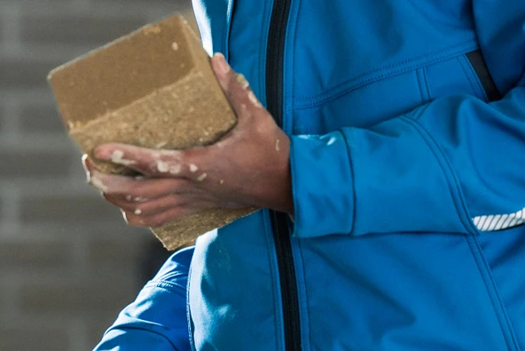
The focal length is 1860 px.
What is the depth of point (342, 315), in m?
1.527
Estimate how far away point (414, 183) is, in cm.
146.2
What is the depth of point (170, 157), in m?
1.508
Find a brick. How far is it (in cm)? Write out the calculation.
Pixel: (147, 104)
Edge pixels: (107, 45), (227, 221)
Span in the image = √((227 - 107)² + (221 - 45)²) = 213 px
Actual span ≈ 17.0 cm
Depth = focal length × actual span / span in the image = 1860 × 17.0 / 213 = 148.5 cm
